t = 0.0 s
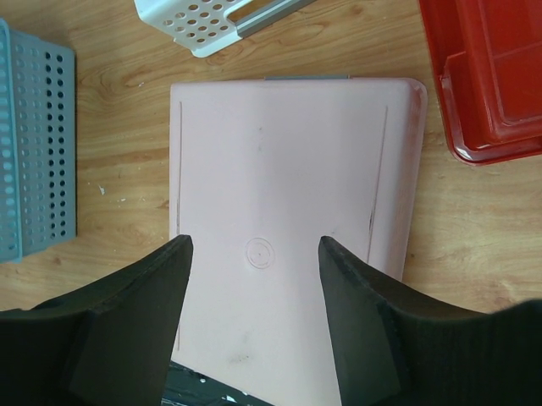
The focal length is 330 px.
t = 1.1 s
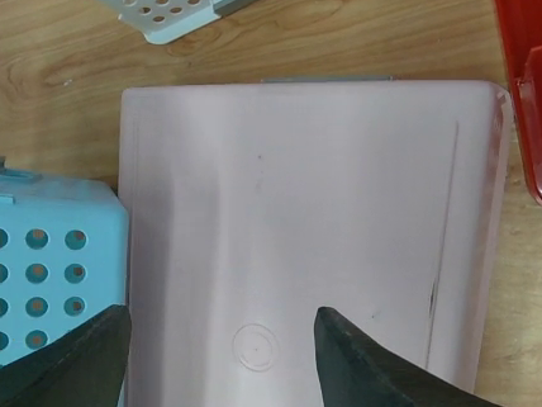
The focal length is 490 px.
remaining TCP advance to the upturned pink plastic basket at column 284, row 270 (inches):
2.7
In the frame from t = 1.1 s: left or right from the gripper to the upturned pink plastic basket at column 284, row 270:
right
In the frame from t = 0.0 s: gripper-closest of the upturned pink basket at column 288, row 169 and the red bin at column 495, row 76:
upturned pink basket
